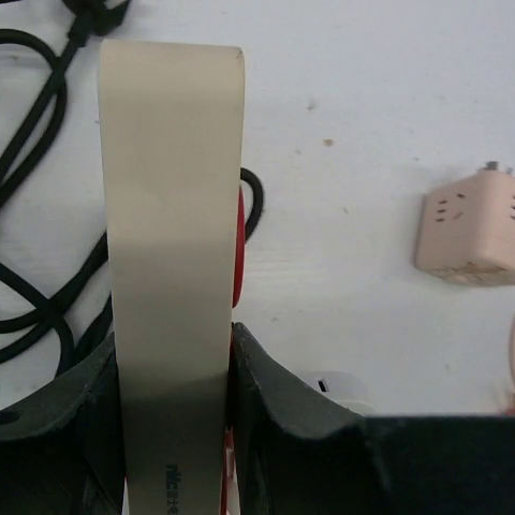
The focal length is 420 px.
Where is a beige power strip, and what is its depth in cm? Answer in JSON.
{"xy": [172, 99], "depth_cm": 7.6}
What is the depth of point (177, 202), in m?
0.085
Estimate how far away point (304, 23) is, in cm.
28.9
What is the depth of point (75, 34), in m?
0.227
